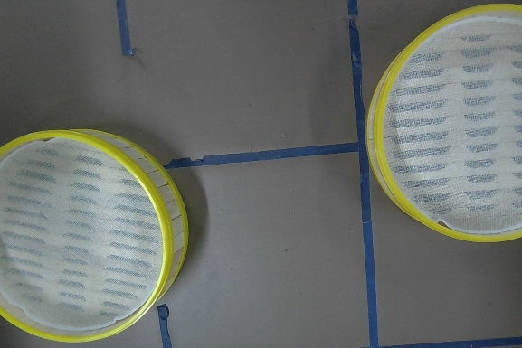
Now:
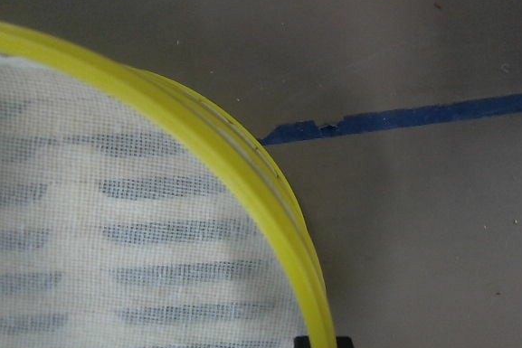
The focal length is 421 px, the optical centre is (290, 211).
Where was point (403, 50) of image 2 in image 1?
[233, 125]
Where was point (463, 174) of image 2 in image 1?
[265, 186]
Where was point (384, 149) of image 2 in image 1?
[225, 173]
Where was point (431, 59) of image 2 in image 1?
[246, 130]
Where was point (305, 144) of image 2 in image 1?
[185, 168]
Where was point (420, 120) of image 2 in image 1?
[242, 159]
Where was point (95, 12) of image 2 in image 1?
[87, 103]
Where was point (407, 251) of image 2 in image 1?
[238, 225]
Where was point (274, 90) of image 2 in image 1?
[170, 142]
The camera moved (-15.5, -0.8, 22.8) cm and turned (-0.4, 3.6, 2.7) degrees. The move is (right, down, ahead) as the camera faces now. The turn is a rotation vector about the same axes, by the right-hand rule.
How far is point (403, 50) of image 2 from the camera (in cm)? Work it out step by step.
Match in image 1: (233, 125)
Lens distortion: small
Corrected for the turn = (233, 125) rotated by (0.4, -3.6, -2.7) degrees = (202, 124)
Shift in x = 202 − 403 = -201 px
Pixels from centre = 202 − 290 = -88 px
Depth = (focal length × move right − pixels from centre × move ahead) ÷ shift = (421 × (-15.5) − (-88) × 22.8) ÷ (-201) = (-6525.5 − (-2006.4)) ÷ (-201) = -4519.1 ÷ (-201) = 22.5 cm
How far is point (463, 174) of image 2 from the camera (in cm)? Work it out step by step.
Match in image 1: (265, 186)
Lens distortion: small
Corrected for the turn = (265, 186) rotated by (0.4, -3.6, -2.7) degrees = (237, 185)
Shift in x = 237 − 463 = -226 px
Pixels from centre = 237 − 290 = -53 px
Depth = (focal length × move right − pixels from centre × move ahead) ÷ shift = (421 × (-15.5) − (-53) × 22.8) ÷ (-226) = (-6525.5 − (-1208.4)) ÷ (-226) = -5317.1 ÷ (-226) = 23.5 cm
